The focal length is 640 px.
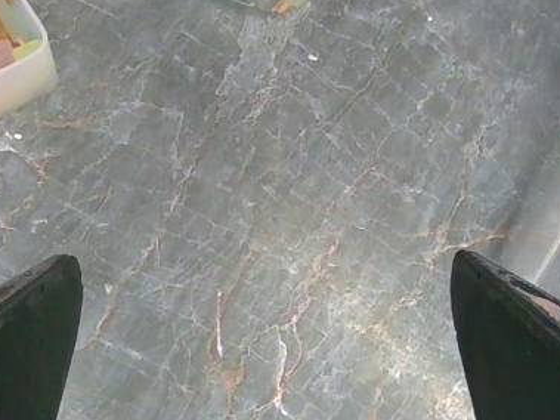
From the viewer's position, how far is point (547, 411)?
9.9 centimetres

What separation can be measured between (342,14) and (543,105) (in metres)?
0.138

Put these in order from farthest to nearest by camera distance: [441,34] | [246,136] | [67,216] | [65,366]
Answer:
[441,34] → [246,136] → [67,216] → [65,366]

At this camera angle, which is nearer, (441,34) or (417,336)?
(417,336)

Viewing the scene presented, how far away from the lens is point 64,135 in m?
0.324

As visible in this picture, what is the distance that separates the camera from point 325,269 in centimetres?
34.9

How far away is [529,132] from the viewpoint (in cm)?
38.9

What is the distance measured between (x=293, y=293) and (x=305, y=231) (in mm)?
34

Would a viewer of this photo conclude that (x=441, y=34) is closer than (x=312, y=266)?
No

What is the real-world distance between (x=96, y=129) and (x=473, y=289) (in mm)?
245

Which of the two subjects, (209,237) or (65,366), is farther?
(209,237)

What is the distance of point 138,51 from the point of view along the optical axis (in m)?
0.338

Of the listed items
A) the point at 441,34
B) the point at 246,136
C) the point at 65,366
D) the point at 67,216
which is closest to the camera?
the point at 65,366

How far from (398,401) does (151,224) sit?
163 millimetres

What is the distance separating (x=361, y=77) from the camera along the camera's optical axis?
1.204ft

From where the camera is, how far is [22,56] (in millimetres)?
272

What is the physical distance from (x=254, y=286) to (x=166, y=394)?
70 millimetres

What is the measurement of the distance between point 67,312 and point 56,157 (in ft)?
0.660

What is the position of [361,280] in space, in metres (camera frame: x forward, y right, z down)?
(0.353, 0.044, 0.038)

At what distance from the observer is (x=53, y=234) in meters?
0.318

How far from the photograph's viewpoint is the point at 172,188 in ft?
1.097

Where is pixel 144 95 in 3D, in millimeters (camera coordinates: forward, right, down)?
(336, -72, -61)

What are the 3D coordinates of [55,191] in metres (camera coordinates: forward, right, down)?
(0.320, -0.113, -0.009)
